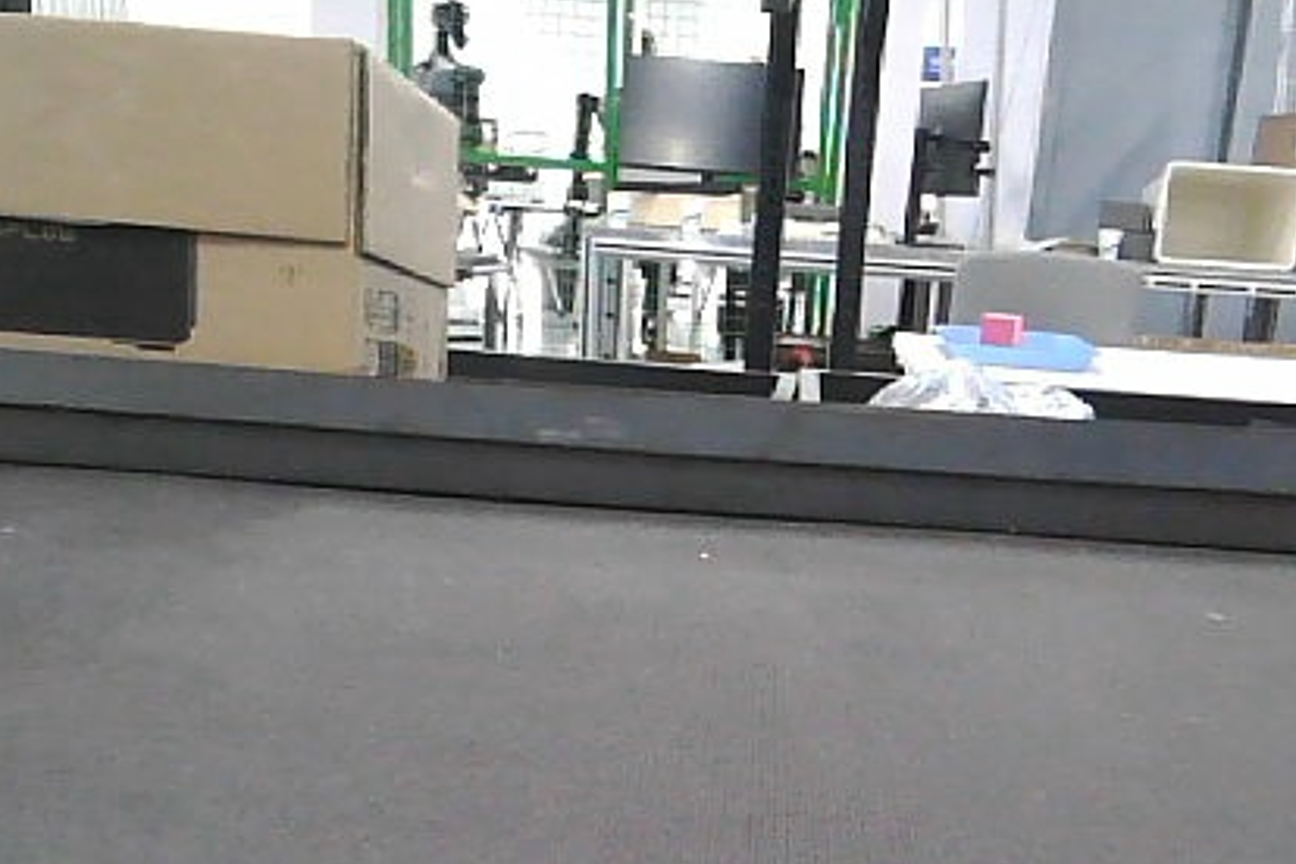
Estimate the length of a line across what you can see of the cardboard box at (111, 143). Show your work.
Physical size ~ 21.3 cm
Endpoints: (96, 353), (121, 25)
Size in the image = sqrt((121 - 96)**2 + (353 - 25)**2) = 329 px
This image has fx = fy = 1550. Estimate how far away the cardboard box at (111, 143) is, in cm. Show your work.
Depth = focal length * physical size / size in the image = 1550 * 21.3 / 329 = 100.3 cm
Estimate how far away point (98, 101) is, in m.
1.024
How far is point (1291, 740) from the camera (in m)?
0.689
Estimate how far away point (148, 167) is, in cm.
103.3
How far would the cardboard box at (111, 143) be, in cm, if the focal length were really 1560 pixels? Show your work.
Depth = focal length * physical size / size in the image = 1560 * 21.3 / 329 = 101.0 cm
